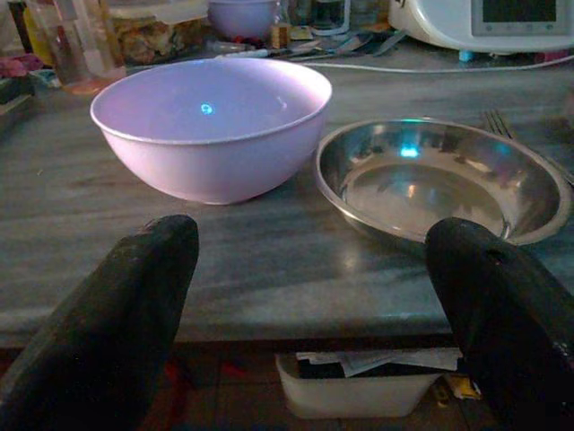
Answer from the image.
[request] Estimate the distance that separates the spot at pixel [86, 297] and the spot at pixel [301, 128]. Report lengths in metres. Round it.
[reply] Best guess: 0.15 m.
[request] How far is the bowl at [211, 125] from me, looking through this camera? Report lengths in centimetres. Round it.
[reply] I'd estimate 28 cm.
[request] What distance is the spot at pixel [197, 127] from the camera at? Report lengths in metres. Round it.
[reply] It's 0.28 m away.
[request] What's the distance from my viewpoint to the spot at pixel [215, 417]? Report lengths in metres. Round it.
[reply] 0.80 m.
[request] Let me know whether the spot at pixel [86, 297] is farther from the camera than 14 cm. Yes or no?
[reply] No
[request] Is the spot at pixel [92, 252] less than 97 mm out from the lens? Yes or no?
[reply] No
